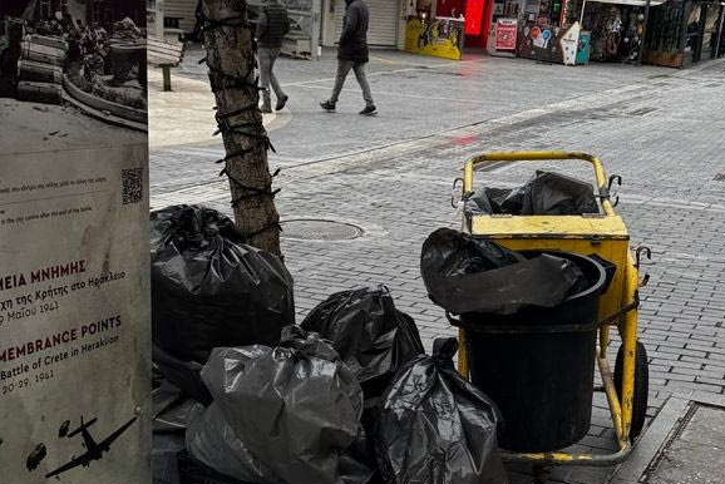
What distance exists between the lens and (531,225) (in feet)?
13.4

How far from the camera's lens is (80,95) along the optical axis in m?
2.30

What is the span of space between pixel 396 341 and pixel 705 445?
1.69m

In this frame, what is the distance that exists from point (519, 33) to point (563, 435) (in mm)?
29500

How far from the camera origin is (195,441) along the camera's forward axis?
10.6 ft

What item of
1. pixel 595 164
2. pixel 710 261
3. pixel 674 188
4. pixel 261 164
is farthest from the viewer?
pixel 674 188

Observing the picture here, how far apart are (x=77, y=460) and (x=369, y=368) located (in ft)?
4.41

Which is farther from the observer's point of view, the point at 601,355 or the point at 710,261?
the point at 710,261

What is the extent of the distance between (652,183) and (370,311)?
8560 mm

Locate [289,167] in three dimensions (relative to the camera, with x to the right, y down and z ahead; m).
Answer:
(-0.83, -0.85, 11.17)

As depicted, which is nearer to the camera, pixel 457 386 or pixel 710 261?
pixel 457 386

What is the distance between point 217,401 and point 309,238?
4.99m

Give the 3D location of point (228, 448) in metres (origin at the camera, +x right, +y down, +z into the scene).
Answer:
(-0.43, 0.66, 3.12)

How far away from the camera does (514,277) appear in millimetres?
3450

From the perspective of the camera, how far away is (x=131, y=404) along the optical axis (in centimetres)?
265

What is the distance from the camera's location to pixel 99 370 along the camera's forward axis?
2506 mm

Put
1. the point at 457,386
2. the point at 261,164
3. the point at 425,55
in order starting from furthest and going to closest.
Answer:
the point at 425,55 > the point at 261,164 > the point at 457,386

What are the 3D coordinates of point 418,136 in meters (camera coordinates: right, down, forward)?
(0.80, -1.52, 14.14)

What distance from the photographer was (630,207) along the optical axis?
10003 mm

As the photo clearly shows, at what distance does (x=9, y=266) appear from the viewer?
2.15 meters

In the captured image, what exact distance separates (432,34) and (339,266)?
23807 millimetres

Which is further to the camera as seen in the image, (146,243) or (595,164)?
(595,164)

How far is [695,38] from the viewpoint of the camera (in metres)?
37.1
